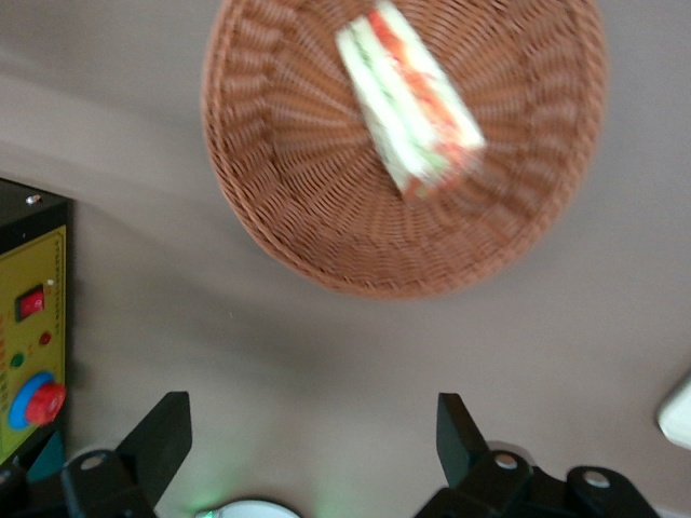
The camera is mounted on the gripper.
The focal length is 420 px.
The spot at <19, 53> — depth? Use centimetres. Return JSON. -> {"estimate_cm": 35.4}
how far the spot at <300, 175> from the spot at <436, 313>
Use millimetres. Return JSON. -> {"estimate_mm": 197}
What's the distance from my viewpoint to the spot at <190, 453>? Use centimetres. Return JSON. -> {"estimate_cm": 53.7}
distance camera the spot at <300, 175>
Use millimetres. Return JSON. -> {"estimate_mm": 370}
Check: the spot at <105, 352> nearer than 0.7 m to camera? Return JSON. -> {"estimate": true}
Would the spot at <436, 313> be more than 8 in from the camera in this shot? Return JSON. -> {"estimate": true}
